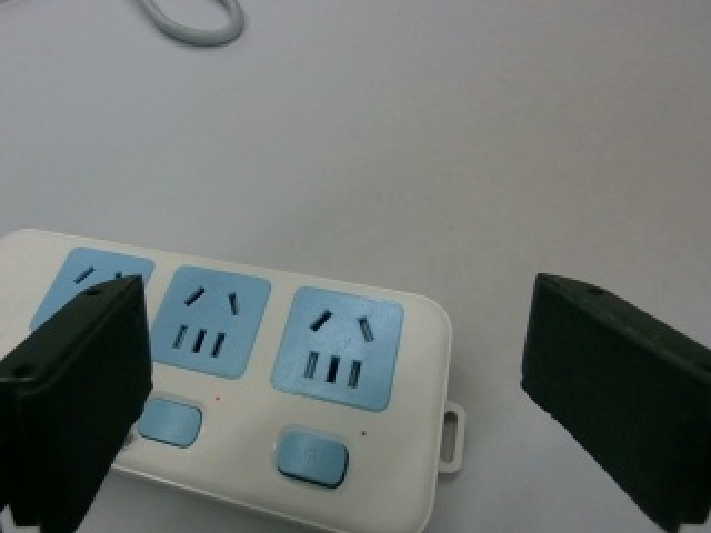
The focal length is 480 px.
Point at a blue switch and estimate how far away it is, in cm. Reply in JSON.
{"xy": [312, 454], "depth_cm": 13.0}
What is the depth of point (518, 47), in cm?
24.9
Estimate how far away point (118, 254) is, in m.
0.171
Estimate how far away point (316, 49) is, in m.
0.264
